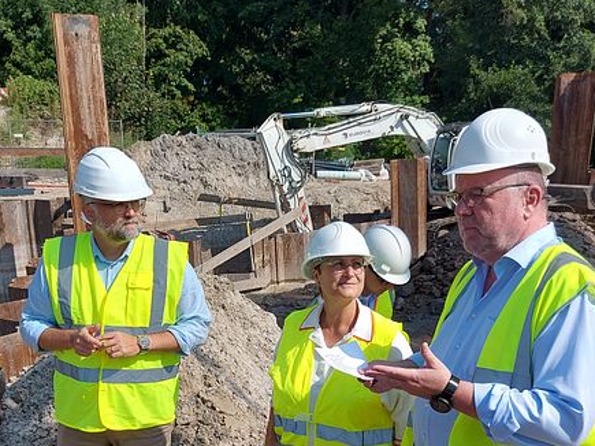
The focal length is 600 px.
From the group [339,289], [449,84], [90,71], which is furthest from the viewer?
[449,84]

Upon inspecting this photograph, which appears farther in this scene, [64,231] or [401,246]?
[64,231]

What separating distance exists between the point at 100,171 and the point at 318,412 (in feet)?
4.53

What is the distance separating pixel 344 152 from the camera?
84.2ft

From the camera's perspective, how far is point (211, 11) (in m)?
31.4

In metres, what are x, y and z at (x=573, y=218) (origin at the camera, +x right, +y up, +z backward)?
(5.12, 0.09, -11.20)

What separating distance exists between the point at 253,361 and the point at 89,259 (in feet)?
10.4

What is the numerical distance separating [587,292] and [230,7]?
3238 centimetres

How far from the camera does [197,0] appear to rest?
31.4 metres

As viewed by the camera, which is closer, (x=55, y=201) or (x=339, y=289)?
(x=339, y=289)

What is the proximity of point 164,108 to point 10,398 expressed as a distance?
25.9 meters

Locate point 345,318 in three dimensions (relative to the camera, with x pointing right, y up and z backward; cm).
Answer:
(19, -39, -243)

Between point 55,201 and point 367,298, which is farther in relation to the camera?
point 55,201

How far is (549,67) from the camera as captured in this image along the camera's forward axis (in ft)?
79.9

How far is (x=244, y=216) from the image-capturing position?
12467mm

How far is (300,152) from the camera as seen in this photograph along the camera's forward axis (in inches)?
422

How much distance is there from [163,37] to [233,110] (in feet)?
16.4

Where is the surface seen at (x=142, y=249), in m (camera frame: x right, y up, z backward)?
(-0.72, -0.12, -2.75)

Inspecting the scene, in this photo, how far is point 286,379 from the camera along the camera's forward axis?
2.38m

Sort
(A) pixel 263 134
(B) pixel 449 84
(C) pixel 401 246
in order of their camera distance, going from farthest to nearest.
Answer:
1. (B) pixel 449 84
2. (A) pixel 263 134
3. (C) pixel 401 246

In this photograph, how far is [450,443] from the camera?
1780mm

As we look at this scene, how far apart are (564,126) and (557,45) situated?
47.7ft

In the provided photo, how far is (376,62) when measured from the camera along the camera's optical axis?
27.9 metres
